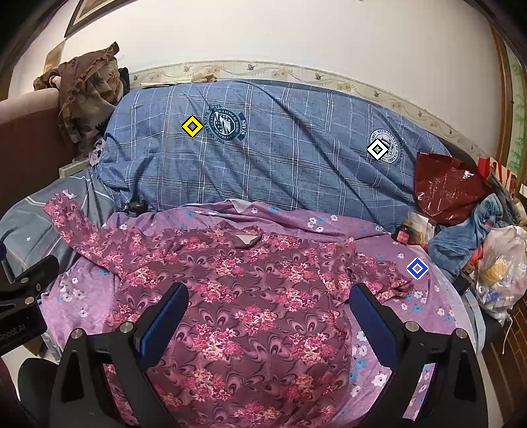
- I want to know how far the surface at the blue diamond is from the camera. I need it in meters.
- About 0.444 metres.
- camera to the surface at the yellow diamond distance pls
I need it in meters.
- About 0.572 metres.
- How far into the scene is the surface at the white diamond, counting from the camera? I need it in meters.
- About 0.591 metres.
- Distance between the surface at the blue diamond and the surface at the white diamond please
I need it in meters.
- About 0.404 metres.
